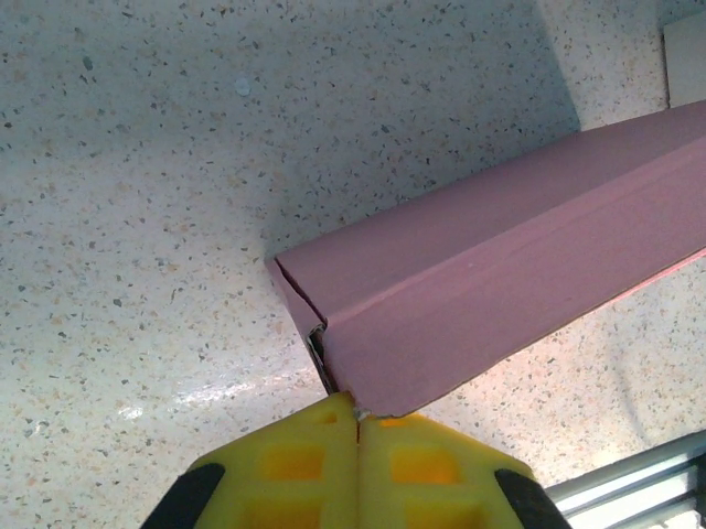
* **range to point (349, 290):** 113 mm
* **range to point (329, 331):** 96 mm
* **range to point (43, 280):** 190 mm
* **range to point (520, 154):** 246 mm
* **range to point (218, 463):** 64 mm
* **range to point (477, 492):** 57 mm
